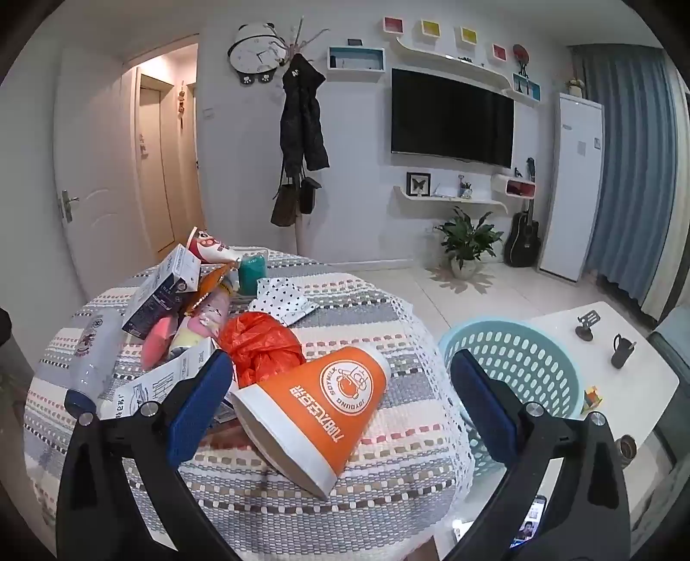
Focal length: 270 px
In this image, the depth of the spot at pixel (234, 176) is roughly 164.1 centimetres.
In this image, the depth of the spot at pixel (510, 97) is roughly 150.7 centimetres.
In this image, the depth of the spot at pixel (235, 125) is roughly 146.3 centimetres.
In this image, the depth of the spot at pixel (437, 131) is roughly 159.2 centimetres.
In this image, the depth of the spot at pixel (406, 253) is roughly 210.4 centimetres.
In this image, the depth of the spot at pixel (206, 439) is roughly 18.5 centimetres.
